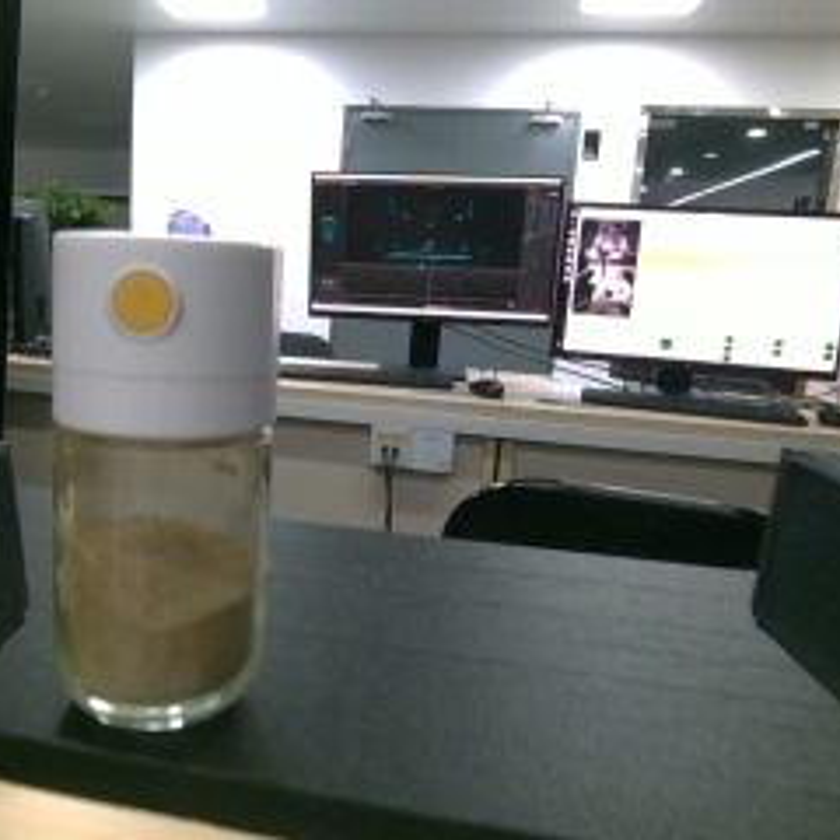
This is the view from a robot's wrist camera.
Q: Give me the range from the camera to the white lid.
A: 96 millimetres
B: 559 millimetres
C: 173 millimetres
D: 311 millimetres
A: C
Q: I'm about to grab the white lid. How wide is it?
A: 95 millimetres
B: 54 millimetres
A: B
